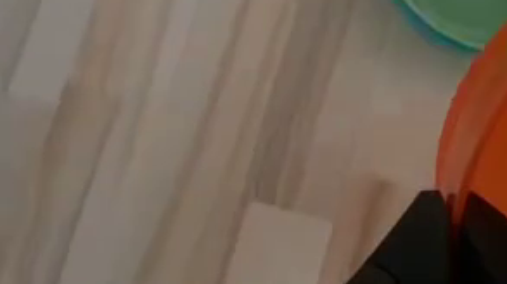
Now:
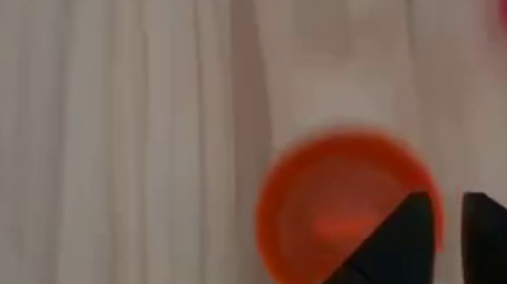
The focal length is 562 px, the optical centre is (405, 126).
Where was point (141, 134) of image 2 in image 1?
out of view
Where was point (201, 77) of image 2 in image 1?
out of view
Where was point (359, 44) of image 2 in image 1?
out of view
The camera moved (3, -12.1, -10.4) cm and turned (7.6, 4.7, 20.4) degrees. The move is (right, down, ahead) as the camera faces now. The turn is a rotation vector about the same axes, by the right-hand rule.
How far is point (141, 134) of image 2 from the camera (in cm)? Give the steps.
Match in image 1: out of view, so can't triangulate
Depth ≈ 40.4 cm
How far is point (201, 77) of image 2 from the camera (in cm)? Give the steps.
Match in image 1: out of view, so can't triangulate
Depth ≈ 40.9 cm
